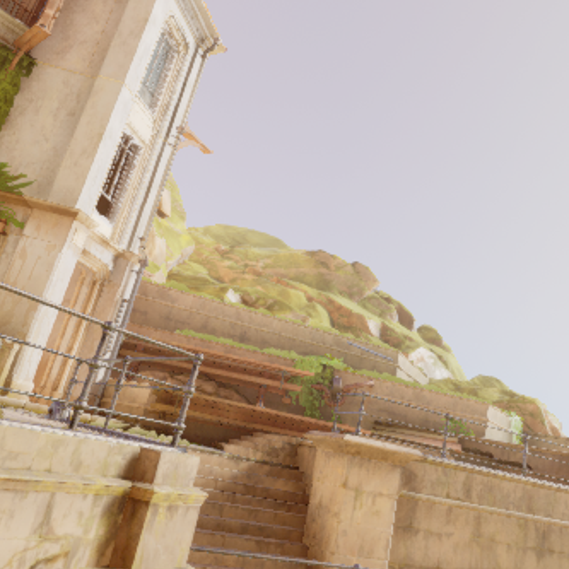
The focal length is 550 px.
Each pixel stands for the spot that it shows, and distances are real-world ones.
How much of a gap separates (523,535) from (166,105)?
1533cm

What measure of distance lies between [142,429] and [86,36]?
10.6m

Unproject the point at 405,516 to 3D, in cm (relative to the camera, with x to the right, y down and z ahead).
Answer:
(228, 426, 1001)

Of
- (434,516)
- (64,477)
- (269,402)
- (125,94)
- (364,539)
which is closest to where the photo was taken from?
(64,477)

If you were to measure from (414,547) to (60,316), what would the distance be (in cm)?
1127

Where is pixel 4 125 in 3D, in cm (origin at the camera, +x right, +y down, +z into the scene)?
(-696, -404, 1449)

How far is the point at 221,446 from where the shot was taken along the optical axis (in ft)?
45.0

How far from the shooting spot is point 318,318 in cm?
2739

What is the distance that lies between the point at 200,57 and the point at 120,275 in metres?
8.17

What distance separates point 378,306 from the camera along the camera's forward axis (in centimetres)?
3272

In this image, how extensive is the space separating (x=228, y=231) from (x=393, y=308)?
13.0 m

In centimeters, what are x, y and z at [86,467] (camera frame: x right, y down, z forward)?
(-162, 152, 484)

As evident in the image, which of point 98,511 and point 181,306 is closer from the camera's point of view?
point 98,511

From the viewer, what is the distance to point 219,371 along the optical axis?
17.5m

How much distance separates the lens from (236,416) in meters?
15.0

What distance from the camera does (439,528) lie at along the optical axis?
10.2m

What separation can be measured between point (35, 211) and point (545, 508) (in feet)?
43.9

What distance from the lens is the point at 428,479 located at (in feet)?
33.9

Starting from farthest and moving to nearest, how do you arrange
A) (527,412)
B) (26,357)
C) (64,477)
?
(527,412)
(26,357)
(64,477)

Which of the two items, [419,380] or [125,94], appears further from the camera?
[419,380]

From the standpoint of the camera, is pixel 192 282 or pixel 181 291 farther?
pixel 192 282

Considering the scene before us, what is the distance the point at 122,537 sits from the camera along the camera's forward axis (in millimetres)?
4969

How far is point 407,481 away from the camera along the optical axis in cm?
1016
